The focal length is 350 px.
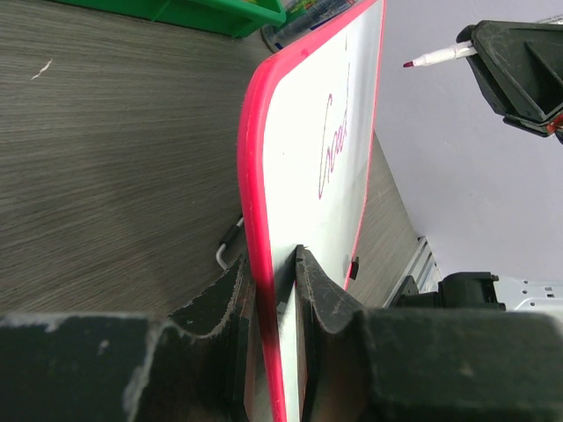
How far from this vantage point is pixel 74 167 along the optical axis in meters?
0.237

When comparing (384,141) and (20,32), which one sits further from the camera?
(384,141)

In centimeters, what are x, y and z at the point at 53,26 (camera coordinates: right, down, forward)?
(-17.1, -13.9, 25.5)

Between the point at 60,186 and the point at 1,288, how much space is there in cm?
7.1

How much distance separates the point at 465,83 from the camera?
0.707 meters

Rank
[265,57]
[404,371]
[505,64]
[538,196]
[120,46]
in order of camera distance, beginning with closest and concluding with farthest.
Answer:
[404,371] < [505,64] < [120,46] < [265,57] < [538,196]

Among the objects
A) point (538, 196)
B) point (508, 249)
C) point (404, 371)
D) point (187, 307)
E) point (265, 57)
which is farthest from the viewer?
point (508, 249)

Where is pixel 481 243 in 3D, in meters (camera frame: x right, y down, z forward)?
(0.451, 0.070, 0.775)

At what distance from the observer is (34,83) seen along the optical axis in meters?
0.233

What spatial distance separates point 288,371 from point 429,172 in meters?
0.733

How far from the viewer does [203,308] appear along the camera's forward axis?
0.083 metres

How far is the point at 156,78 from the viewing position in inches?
12.59

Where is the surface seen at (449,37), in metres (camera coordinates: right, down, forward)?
(0.342, -0.359, 0.698)

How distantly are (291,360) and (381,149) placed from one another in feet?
2.352

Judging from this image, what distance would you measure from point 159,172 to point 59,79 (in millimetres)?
96

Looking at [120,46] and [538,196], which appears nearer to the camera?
[120,46]

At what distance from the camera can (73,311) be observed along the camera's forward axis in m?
0.211

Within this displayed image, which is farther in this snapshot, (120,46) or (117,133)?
(120,46)

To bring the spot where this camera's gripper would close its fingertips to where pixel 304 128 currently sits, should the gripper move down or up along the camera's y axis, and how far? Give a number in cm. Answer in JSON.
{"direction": "up", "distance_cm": 5.0}

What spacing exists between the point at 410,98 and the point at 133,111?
0.652 m

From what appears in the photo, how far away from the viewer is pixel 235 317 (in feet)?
0.274

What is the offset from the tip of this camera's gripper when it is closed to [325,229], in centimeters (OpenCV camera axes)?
(2.9, -0.8, 5.6)

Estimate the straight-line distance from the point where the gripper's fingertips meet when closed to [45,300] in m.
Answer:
0.149

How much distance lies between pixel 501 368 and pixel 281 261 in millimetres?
96

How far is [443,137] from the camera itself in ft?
2.471

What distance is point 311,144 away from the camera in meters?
0.146

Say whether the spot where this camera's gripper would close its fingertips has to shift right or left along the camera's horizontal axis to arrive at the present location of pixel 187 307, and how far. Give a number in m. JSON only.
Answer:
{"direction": "left", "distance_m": 0.020}
